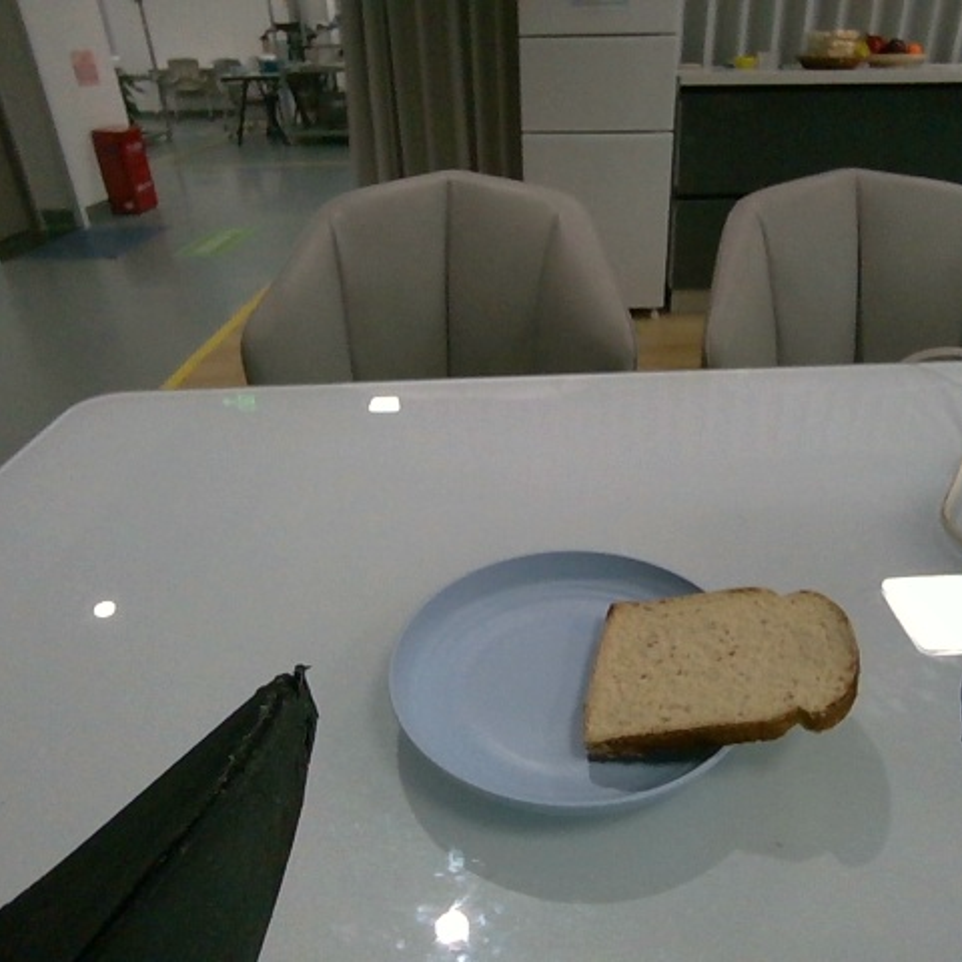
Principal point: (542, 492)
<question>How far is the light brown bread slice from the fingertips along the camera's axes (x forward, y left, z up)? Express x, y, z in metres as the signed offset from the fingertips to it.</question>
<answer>(0.301, -0.075, -0.068)</answer>
